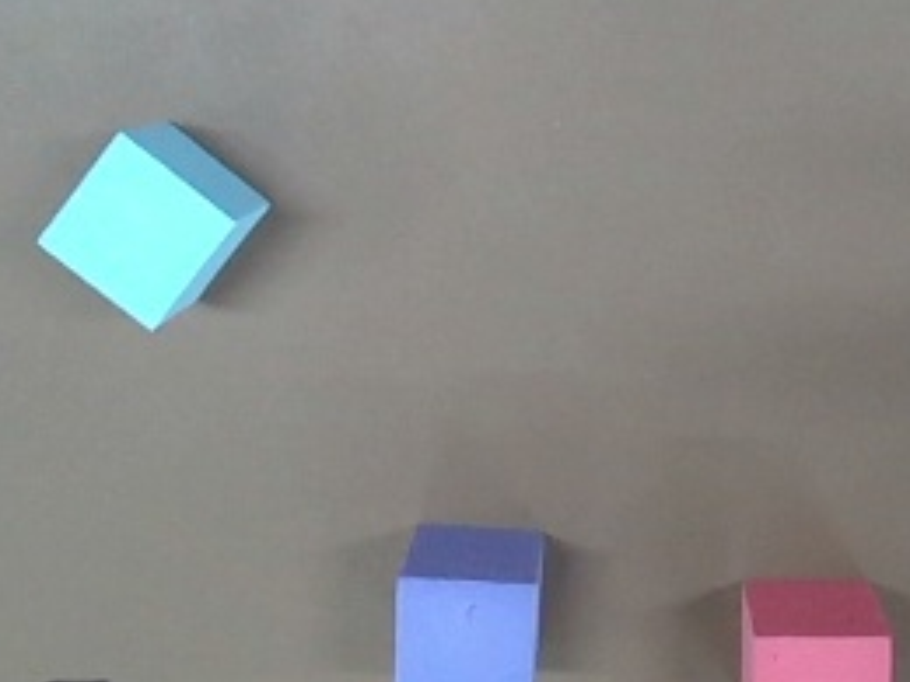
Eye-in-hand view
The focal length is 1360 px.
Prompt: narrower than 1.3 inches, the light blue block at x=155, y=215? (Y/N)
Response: N

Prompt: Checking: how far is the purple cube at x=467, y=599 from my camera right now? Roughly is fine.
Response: 23 inches

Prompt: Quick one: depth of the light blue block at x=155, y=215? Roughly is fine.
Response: 22 inches

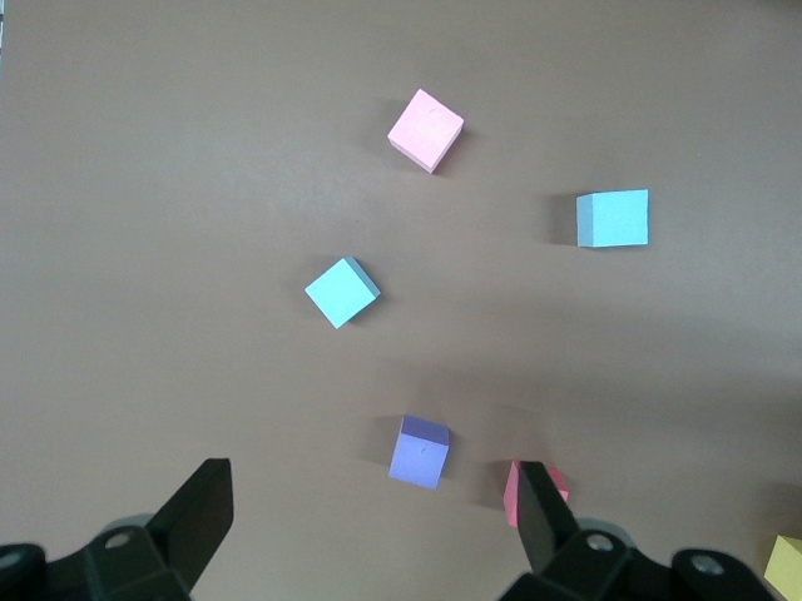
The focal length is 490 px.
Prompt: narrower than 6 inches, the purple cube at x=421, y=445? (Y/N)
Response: Y

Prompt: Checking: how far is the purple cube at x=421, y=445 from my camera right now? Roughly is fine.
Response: 23 inches

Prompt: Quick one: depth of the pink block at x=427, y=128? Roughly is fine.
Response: 21 inches

